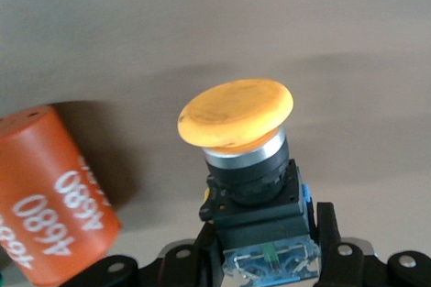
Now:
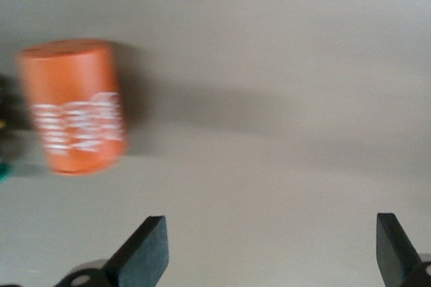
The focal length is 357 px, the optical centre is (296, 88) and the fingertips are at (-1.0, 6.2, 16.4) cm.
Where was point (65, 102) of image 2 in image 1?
[12, 203]
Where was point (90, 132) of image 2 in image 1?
[56, 231]
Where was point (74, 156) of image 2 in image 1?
[48, 264]
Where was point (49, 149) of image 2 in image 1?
[16, 262]
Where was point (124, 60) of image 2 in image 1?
[84, 123]
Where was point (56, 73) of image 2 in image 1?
out of view
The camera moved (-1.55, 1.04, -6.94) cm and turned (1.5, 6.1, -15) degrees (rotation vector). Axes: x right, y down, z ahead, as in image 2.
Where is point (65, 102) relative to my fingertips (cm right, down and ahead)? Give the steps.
Match in image 1: (12, 203)
Lens distortion: small
With the camera's turn undone = (12, 203) rotated by (-1.5, -6.1, 15) degrees = (-83, 134)
Disparity in x = -83 − 65 = -148 px
Pixels from centre = -83 − 296 = -379 px
Depth = (focal length × move right − pixels from centre × move ahead) / disparity = (357 × (-1.55) − (-379) × (-6.94)) / (-148) = (-553.35 − 2630.26) / (-148) = -3183.61 / (-148) = 21.5 cm
Right of the camera ≈ -14.1 cm
Down from the camera ≈ 0.8 cm
From the fingertips = (right, down, depth) − fingertips = (-14.1, 0.8, 21.5) − (-1.0, 6.2, 16.4) = (-13.1, -5.4, 5.1) cm
Between the fingers? no
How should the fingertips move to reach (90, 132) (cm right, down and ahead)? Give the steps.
Match in image 1: (56, 231)
Lens distortion: small
With the camera's turn undone = (56, 231) rotated by (-1.5, -6.1, 15) degrees = (-40, 176)
Disparity in x = -40 − 90 = -130 px
Pixels from centre = -40 − 296 = -336 px
Depth = (focal length × move right − pixels from centre × move ahead) / disparity = (357 × (-1.55) − (-336) × (-6.94)) / (-130) = (-553.35 − 2331.84) / (-130) = -2885.19 / (-130) = 22.2 cm
Right of the camera ≈ -13.0 cm
Down from the camera ≈ 2.8 cm
From the fingertips = (right, down, depth) − fingertips = (-13.0, 2.8, 22.2) − (-1.0, 6.2, 16.4) = (-12.0, -3.4, 5.8) cm
Between the fingers? no
